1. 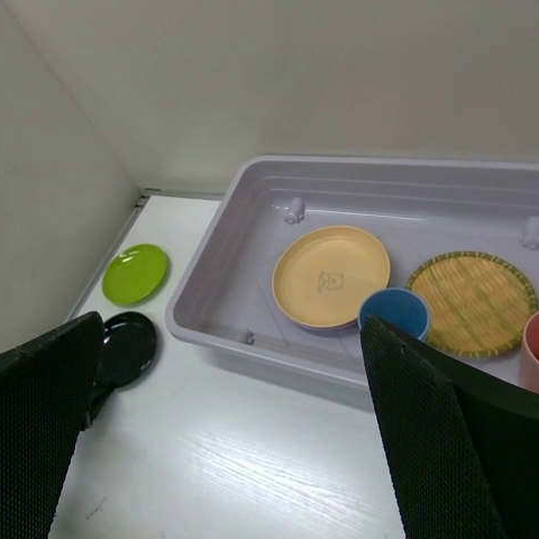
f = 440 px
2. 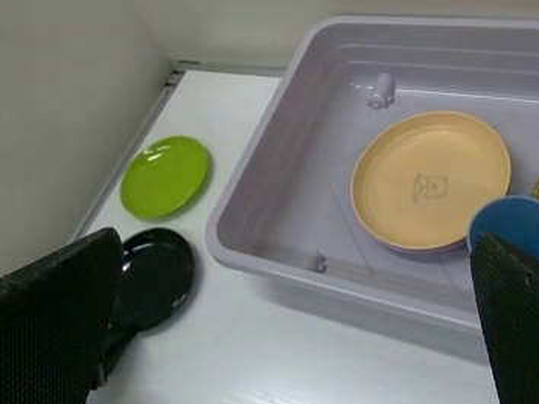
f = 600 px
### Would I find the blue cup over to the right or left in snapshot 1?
Right

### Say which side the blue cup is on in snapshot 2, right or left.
Right

